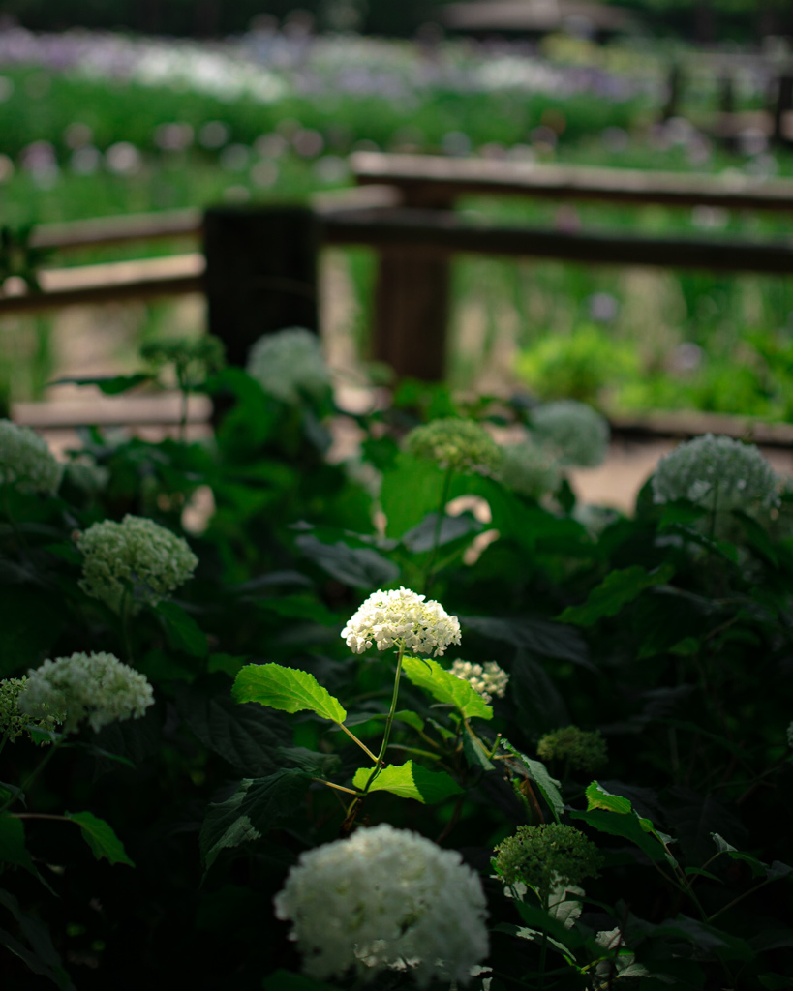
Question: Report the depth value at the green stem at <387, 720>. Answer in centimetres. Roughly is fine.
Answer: 136 cm

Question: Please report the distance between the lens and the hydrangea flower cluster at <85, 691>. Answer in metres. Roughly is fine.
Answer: 1.24 m

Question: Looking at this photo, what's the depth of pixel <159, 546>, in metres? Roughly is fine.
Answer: 1.50 m

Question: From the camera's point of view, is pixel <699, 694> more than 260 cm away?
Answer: no

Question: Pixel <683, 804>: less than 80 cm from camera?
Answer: no

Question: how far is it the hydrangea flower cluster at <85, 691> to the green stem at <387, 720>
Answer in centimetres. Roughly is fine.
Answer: 29 cm

